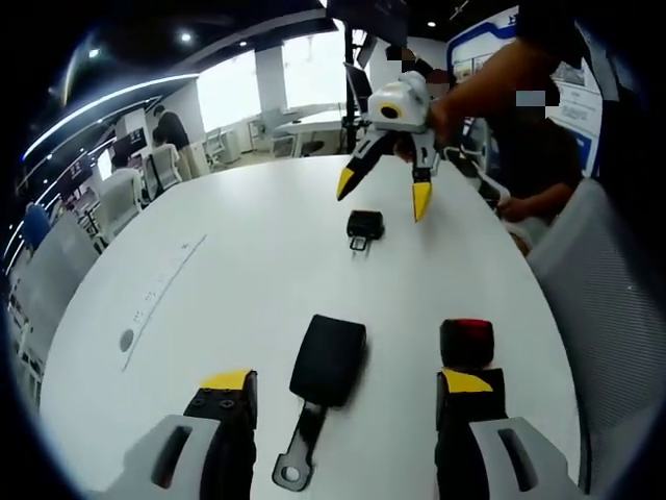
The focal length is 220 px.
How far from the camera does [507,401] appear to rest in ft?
0.435

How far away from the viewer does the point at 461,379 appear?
0.273 feet

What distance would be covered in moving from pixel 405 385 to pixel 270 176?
23.44 inches

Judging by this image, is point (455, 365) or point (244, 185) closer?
point (455, 365)

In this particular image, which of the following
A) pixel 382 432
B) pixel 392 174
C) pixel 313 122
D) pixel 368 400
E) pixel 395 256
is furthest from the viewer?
pixel 313 122

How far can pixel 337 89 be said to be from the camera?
10.163ft

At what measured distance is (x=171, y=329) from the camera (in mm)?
216

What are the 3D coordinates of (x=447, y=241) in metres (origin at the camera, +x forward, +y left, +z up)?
(0.301, -0.156, 0.037)

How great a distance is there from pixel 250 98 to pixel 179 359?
495.2cm

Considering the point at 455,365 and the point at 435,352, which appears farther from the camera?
the point at 435,352

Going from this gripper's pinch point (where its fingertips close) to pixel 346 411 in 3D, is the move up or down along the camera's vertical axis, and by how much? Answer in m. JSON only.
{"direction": "down", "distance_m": 0.062}

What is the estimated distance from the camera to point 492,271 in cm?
25.0

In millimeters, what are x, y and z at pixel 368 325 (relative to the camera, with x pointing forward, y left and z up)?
(214, -26, -59)

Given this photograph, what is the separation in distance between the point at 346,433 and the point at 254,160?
13.694 feet

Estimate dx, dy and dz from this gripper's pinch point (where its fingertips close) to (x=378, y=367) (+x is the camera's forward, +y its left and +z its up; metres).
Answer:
(0.066, -0.028, -0.032)

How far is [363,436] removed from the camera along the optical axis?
13.6cm

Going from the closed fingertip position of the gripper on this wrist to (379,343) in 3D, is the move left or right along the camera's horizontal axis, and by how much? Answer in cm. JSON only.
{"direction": "right", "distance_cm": 3.1}

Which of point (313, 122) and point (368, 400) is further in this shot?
point (313, 122)

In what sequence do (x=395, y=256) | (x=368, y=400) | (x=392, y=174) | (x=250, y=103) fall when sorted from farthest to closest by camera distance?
1. (x=250, y=103)
2. (x=392, y=174)
3. (x=395, y=256)
4. (x=368, y=400)

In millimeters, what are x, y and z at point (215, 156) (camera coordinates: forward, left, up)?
(3485, 2552, 2194)

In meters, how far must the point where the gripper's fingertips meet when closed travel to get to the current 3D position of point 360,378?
0.073

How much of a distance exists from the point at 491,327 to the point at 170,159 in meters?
3.049

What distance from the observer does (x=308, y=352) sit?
0.168 meters

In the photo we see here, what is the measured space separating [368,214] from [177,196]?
73.0 cm

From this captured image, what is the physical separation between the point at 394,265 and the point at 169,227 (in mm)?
543

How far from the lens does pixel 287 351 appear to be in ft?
0.650

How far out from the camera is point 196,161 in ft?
8.422
